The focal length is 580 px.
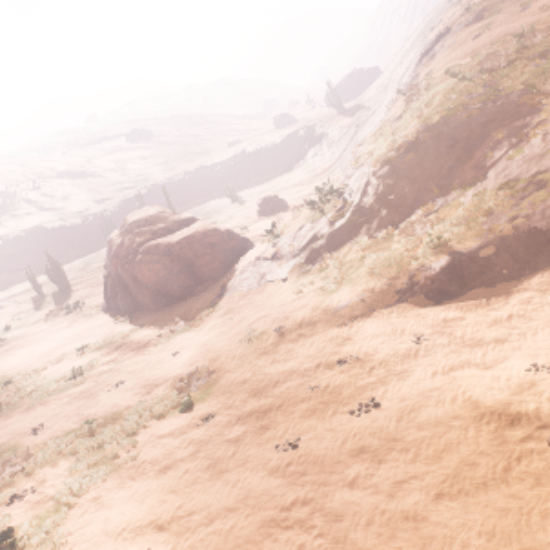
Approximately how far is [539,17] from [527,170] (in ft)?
42.2

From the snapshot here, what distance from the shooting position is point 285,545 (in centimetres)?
1167

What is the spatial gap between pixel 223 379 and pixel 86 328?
17.3 meters

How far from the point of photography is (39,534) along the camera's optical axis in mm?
15524

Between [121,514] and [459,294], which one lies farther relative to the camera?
[459,294]

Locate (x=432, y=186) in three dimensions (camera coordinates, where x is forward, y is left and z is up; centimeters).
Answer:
(2261, -622, 353)

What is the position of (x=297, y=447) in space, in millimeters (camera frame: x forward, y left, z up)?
(14599, -577, -4183)

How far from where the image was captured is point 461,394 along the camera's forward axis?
1401 cm

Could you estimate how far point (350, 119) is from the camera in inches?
2475

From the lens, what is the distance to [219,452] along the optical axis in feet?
51.9

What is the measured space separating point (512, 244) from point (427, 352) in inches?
206

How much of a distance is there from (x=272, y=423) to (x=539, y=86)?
665 inches

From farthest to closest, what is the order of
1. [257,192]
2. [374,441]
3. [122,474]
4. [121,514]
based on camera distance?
[257,192] > [122,474] > [121,514] > [374,441]

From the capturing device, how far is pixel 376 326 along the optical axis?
1877 centimetres

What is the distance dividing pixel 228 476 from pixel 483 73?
67.0ft

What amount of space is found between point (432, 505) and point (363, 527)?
1370 mm

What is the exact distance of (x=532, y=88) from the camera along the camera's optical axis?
2309cm

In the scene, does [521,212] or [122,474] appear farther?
[521,212]

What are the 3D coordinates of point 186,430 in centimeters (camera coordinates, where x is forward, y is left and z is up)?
(1775, 261, -458)

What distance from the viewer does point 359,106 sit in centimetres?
6469

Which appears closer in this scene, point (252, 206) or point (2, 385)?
point (2, 385)

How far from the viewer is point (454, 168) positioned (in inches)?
887

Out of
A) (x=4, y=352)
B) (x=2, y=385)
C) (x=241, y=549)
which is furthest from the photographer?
(x=4, y=352)
